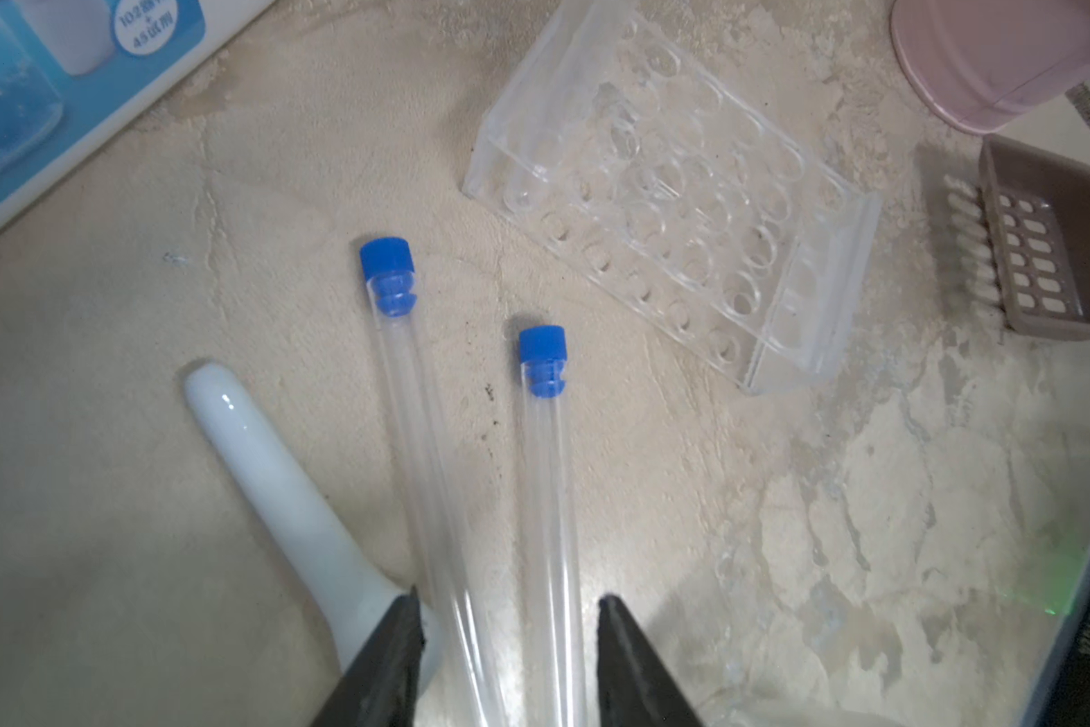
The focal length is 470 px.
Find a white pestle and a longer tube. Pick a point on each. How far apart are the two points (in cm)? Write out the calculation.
White pestle: pixel (352, 592), depth ≈ 12.3 cm
Longer tube: pixel (389, 266), depth ≈ 14.0 cm
Offset across the image ≈ 8.4 cm
Depth offset = 14.0 − 12.3 = 1.7 cm
Total distance = √(offset across the image² + depth offset²) = √(8.4² + 1.7²) = 8.6 cm
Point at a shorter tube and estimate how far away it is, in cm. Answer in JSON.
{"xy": [556, 664], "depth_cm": 14.2}
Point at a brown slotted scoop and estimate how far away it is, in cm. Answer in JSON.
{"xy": [1059, 243], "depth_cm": 25.3}
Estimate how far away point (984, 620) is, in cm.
19.1
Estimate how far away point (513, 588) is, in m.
0.144
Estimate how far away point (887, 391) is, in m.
0.202
